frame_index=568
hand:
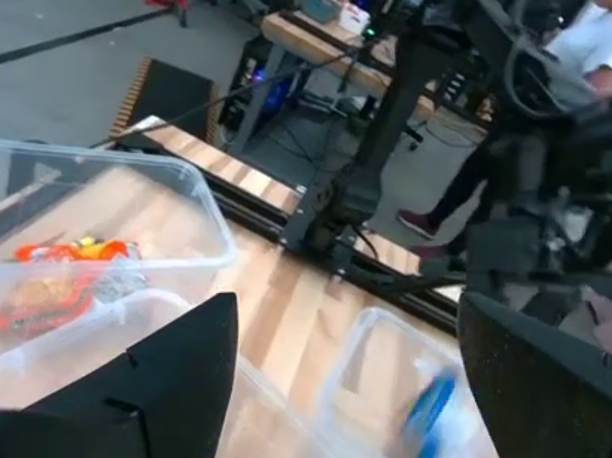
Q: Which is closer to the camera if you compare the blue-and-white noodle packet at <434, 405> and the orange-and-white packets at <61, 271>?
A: Closer: the orange-and-white packets
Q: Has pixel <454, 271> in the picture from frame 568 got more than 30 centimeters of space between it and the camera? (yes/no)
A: Yes
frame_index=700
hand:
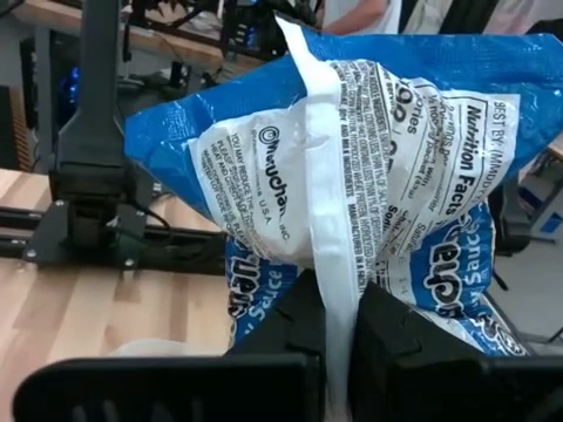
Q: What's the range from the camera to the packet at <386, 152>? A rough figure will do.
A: Its depth is about 9 centimeters.
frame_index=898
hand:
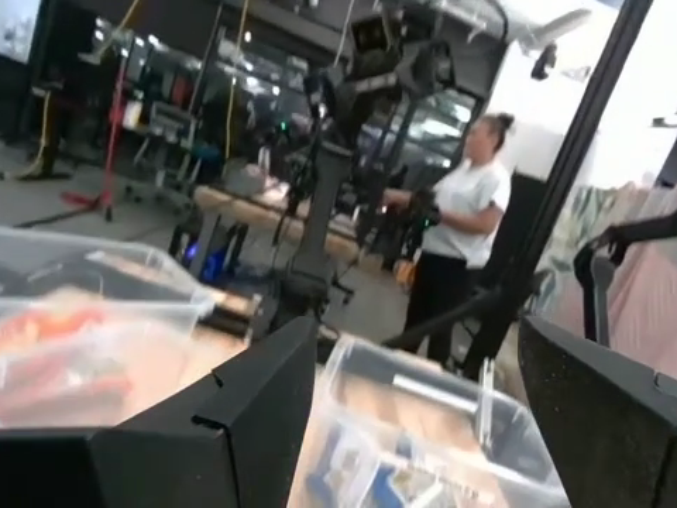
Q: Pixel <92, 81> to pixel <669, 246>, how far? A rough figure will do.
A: Roughly 520 centimeters in a straight line.
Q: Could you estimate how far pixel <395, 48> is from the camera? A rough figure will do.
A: Depth: 55 centimeters.
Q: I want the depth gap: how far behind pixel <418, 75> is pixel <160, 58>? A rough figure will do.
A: 423 centimeters.
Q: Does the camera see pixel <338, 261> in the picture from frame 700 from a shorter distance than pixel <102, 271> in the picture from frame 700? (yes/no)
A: Yes
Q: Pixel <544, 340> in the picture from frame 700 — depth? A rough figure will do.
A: The camera is 207 centimeters from pixel <544, 340> in the picture from frame 700.
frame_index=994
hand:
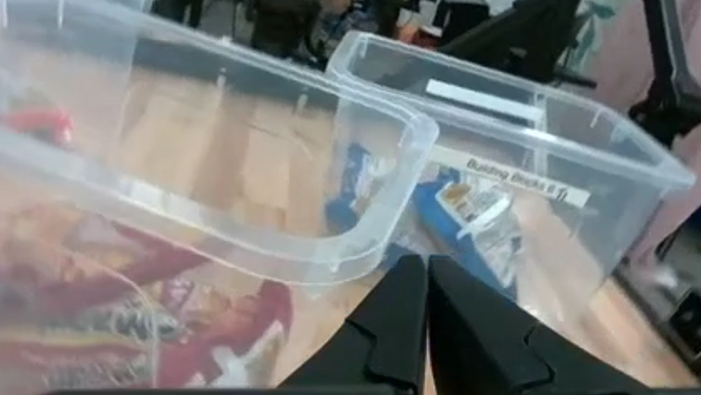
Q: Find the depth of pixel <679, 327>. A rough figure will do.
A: Maybe 42 centimeters.
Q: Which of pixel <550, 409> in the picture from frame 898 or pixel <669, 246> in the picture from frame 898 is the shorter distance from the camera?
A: Should be pixel <550, 409> in the picture from frame 898.
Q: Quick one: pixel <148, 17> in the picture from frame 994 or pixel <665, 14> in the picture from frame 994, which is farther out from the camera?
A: That's pixel <665, 14> in the picture from frame 994.
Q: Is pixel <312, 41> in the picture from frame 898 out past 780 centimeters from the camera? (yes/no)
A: No
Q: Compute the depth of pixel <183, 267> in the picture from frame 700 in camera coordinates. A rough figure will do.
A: 53 centimeters or so.
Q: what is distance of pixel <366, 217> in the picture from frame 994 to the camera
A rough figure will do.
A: About 17 centimeters from the camera.
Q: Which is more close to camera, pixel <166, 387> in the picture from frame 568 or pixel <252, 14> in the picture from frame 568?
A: Pixel <166, 387> in the picture from frame 568.
